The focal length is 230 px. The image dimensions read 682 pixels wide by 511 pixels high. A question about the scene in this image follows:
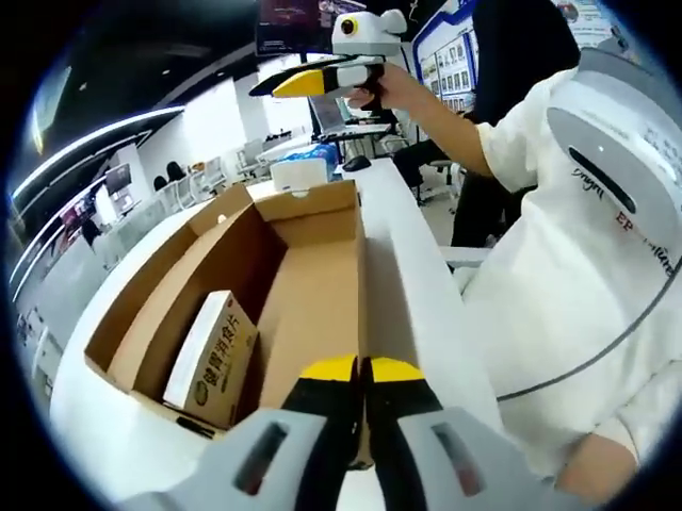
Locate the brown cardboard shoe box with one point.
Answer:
[314, 277]

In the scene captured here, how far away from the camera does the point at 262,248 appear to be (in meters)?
0.303

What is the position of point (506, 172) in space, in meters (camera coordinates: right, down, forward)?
(0.247, -0.142, 0.290)

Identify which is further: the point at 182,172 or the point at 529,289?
the point at 182,172

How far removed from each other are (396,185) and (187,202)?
3762mm

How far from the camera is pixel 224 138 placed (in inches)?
142.73

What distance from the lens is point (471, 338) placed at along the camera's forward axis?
0.604 ft

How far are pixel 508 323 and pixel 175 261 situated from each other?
1.518 ft

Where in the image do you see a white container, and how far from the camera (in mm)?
(298,170), 348 mm

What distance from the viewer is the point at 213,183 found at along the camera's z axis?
350.6 cm

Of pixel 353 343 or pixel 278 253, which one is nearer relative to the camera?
pixel 353 343

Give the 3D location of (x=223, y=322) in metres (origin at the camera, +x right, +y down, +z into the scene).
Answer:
(-0.120, 0.057, 0.172)

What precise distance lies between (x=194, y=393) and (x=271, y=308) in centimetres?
14.4

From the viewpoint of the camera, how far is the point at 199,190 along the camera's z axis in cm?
323.3

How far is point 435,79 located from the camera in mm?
2479

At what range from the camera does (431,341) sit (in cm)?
19.3

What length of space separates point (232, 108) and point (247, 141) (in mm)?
878

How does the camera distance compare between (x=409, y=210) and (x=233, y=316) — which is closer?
(x=233, y=316)

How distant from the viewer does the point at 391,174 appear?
607 mm
